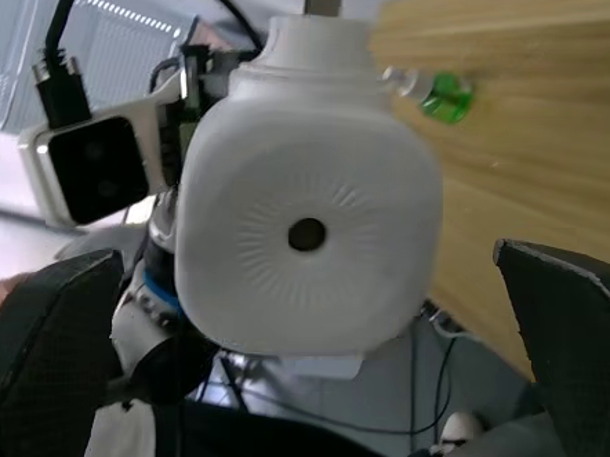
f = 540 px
<question>distance camera the mosquito repellent heater at (307, 231)
(Unit: millimetres) Tell me briefly.</question>
<answer>110 mm, roughly.</answer>
<question>Which has the lower depth value, the point at (585, 199) or the point at (61, 211)? Tell me briefly.</question>
<answer>The point at (61, 211).</answer>
<question>From this vantage point, how far off is the point at (562, 174)? (Unit: millimetres) Tell me briefly.</question>
<answer>It's 399 mm away.</answer>
